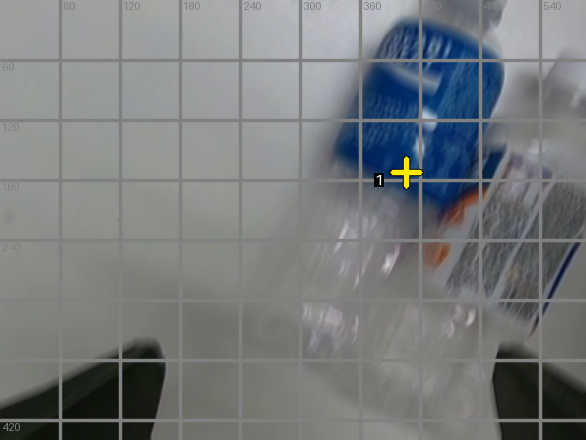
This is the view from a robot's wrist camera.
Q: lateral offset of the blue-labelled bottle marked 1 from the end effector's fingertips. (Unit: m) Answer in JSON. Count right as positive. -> {"right_m": 0.031}
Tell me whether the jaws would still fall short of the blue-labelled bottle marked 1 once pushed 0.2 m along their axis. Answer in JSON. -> {"estimate": false}
